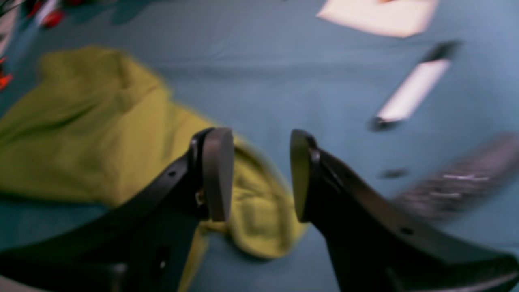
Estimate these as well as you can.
Do you know how wide the white marker @ (417, 86) is? Give it in mm. A rough figure will do. Format: JSON
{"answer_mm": 31}
I need the actual distance from the white paper @ (397, 18) to the white marker @ (417, 86), not the on-screen one. Give it in mm. A rough figure will do. Format: JSON
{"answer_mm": 106}
